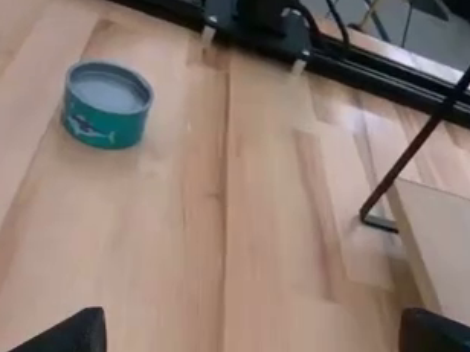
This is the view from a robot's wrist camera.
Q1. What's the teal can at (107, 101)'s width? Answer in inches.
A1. The estimated width of the teal can at (107, 101) is 2.3 in.

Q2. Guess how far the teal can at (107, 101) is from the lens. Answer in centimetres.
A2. The teal can at (107, 101) lies at roughly 35.9 cm from the camera.

